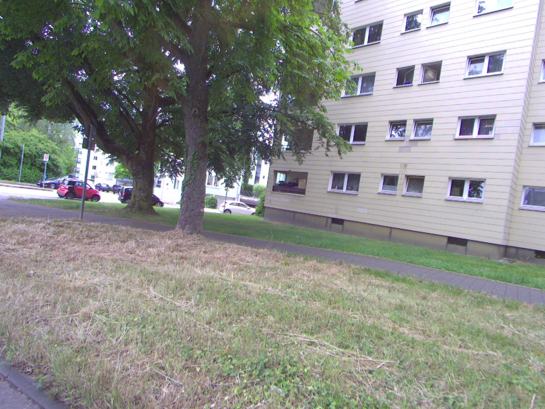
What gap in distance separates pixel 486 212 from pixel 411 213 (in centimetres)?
306

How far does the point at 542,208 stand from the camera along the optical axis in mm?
14204

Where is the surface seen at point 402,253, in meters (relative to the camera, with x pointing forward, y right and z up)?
(12.28, 4.73, -1.71)

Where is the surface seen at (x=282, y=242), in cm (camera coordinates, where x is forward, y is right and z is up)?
(1171, 36, -126)

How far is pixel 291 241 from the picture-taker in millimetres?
11864

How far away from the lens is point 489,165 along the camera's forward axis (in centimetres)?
1422

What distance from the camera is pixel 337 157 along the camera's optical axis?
19.3m

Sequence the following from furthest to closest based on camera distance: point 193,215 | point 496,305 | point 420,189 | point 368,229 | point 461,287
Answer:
1. point 368,229
2. point 420,189
3. point 193,215
4. point 461,287
5. point 496,305

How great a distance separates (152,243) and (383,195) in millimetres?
13159

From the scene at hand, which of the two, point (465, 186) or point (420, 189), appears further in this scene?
point (465, 186)

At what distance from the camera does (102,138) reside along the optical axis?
14.5m

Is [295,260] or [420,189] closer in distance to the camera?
[295,260]

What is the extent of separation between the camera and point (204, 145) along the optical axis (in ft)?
26.1

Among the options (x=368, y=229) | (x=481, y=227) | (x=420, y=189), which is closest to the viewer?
(x=481, y=227)

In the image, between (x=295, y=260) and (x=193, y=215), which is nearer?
(x=295, y=260)

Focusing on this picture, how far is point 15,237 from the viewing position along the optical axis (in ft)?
19.9

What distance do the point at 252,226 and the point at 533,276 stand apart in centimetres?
1098

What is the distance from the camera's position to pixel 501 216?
543 inches

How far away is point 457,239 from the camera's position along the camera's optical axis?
14957 millimetres

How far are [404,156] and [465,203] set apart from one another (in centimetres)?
352

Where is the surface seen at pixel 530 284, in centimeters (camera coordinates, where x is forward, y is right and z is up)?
(850, 652, -196)

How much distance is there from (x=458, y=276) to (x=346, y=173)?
10982 millimetres

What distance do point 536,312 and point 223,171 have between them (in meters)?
14.5
